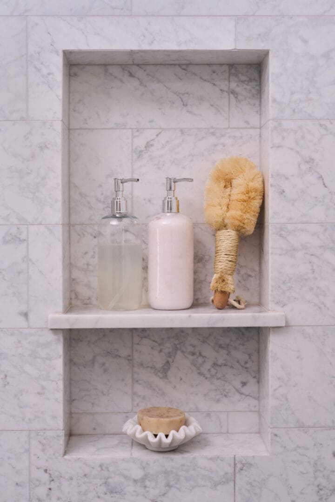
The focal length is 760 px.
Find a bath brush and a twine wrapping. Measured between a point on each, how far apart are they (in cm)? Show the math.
Bath brush: pixel (231, 217), depth ~ 114.6 cm
Twine wrapping: pixel (225, 260), depth ~ 115.4 cm
Offset in the image plane ~ 6.7 cm
Depth offset = 115.4 - 114.6 = 0.8 cm
Total distance = sqrt(offset in the image plane**2 + depth offset**2) = sqrt(6.7**2 + 0.8**2) = 6.7 cm
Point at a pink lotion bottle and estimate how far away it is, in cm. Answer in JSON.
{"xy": [170, 255], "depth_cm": 114.1}
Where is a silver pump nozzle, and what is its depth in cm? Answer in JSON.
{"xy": [119, 195], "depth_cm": 116.2}
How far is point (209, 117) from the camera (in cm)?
121.0
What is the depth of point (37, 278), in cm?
114.4
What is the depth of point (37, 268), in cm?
114.4
